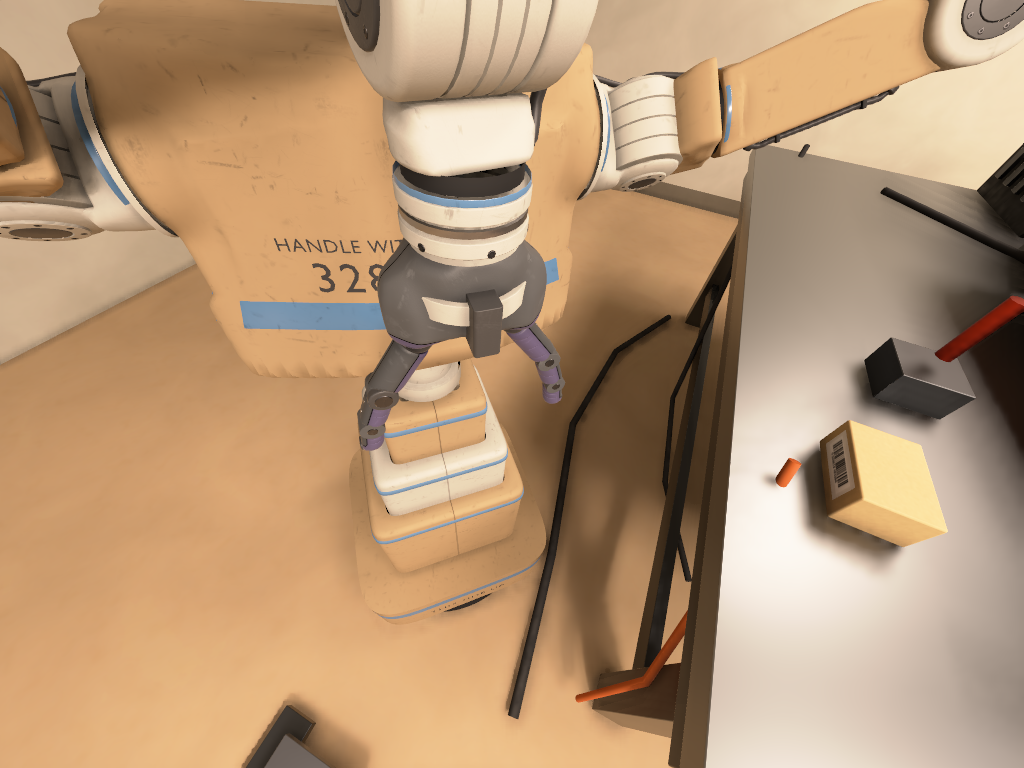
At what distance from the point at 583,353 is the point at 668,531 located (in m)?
0.959

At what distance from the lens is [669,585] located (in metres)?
0.920

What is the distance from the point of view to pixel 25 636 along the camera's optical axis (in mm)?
967

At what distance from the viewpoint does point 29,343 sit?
1551 mm

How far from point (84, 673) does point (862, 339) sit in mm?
1952

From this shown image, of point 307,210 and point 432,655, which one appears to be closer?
point 307,210

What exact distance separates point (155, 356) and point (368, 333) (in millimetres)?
1799

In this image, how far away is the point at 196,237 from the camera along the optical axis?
326 mm

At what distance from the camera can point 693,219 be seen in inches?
109.91

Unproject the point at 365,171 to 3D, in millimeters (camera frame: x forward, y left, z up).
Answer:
(308, 122, 177)

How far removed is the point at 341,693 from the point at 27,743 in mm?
681

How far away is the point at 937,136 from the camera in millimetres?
2156

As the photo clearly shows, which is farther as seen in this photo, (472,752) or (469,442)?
(472,752)

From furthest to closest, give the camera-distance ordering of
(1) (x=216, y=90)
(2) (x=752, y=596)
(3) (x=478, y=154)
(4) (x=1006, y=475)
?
(4) (x=1006, y=475) → (2) (x=752, y=596) → (1) (x=216, y=90) → (3) (x=478, y=154)

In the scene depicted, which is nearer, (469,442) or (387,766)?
(469,442)

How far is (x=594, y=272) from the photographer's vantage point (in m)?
2.240

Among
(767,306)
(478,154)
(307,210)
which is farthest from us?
(767,306)

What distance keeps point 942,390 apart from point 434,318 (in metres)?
0.814

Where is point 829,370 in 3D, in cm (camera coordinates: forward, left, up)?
(66.8, -57.2, 2.4)

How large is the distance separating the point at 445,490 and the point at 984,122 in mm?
3463

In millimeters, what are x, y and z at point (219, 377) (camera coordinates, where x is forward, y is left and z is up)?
(1539, 1214, 27)

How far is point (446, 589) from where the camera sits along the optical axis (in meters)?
0.932

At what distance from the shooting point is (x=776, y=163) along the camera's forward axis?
1.351m
